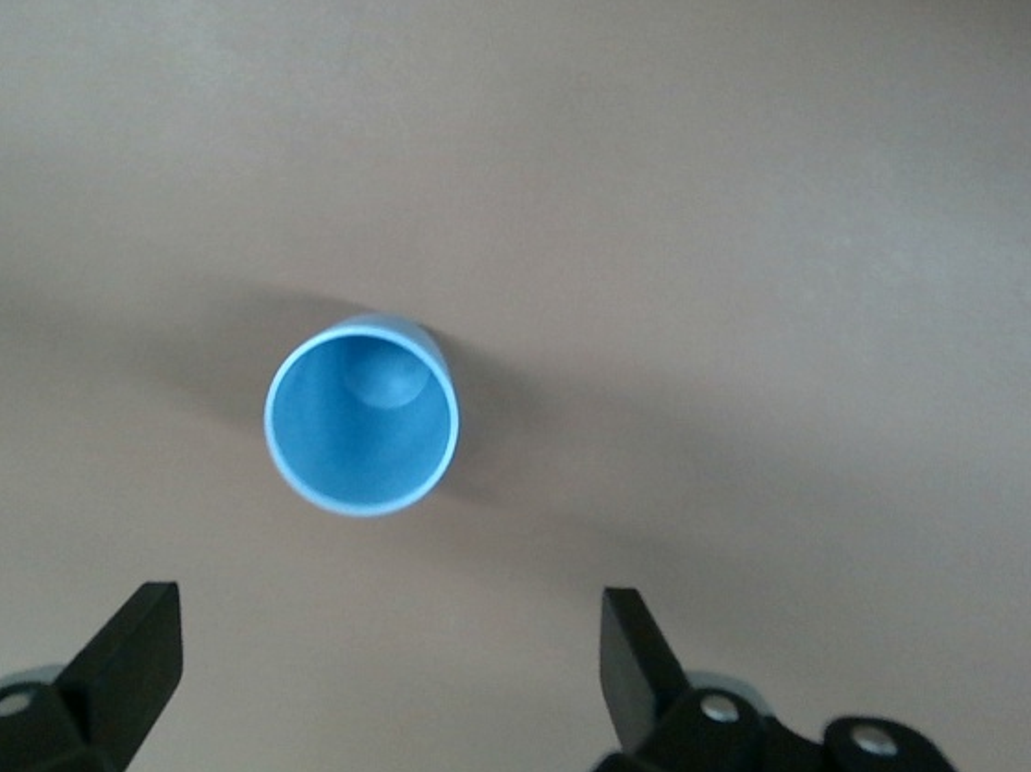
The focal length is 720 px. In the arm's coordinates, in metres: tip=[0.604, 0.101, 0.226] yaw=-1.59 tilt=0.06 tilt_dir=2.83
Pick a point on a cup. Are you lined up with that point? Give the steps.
Cup: at (364, 414)
Where the gripper would land: (427, 380)
Error right in the picture ≈ -0.035 m
Error up in the picture ≈ -0.018 m
Picture right, in the arm's axes = (cos(yaw), sin(yaw)) = (cos(-1.59), sin(-1.59)) = (-0.019, -1.000)
Picture up, in the arm's axes = (-sin(yaw), cos(yaw)) = (1.000, -0.019)
Move = error right × picture right + error up × picture up = -0.035 × (-0.019, -1.000) + (-0.018) × (1.000, -0.019) = (-0.017, 0.035) m
Goal = tip + move = (0.604, 0.101) + (-0.017, 0.035) = (0.587, 0.136) m
Length of the move = √((-0.017)² + 0.035²) = 0.039 m
Lined up (within 0.02 m)? 0.039 ≥ 0.02, so no
